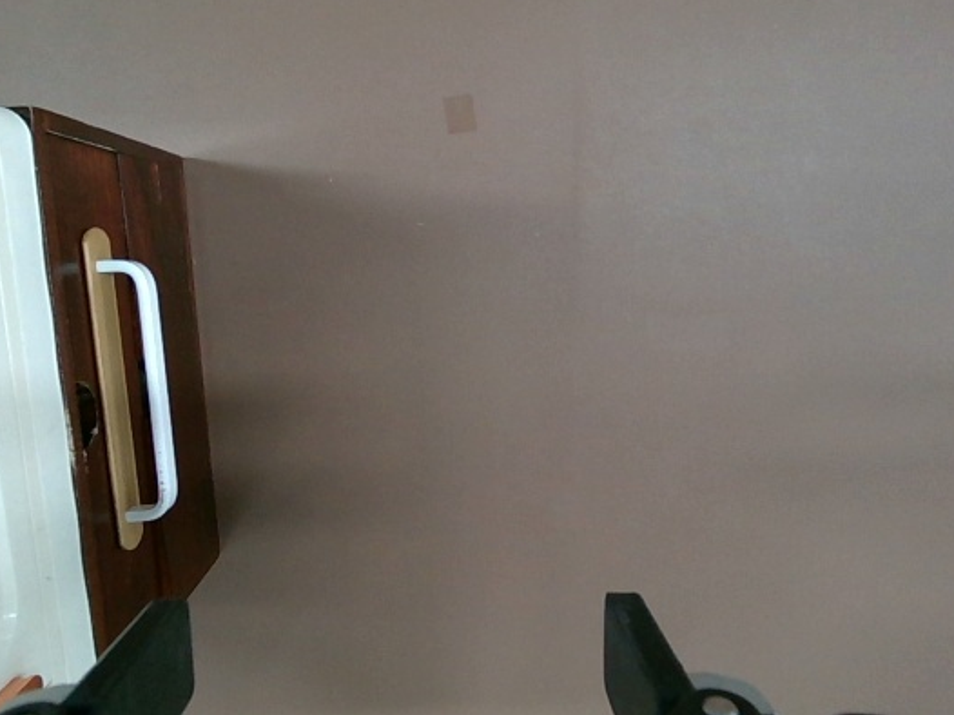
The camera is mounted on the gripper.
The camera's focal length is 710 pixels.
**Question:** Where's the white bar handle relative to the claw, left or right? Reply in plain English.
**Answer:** Horizontally, the white bar handle is offset from the gripper to the left.

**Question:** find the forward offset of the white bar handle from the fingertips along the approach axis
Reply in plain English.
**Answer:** Only counting the approach direction, the white bar handle is forward of the fingertip plane by 284 millimeters.

